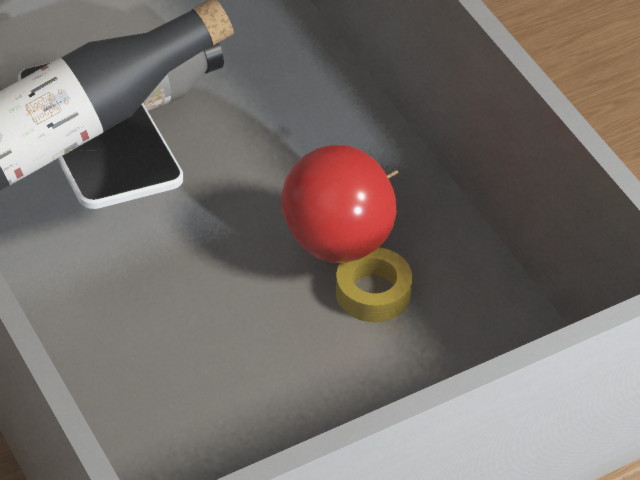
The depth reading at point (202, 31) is 1.39 meters.
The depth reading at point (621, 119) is 1.52 meters.
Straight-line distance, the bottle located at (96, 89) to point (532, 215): 0.31 meters.
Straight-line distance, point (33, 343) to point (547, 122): 0.38 meters.
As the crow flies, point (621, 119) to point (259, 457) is 0.42 meters.
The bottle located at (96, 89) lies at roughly 1.36 meters from the camera.
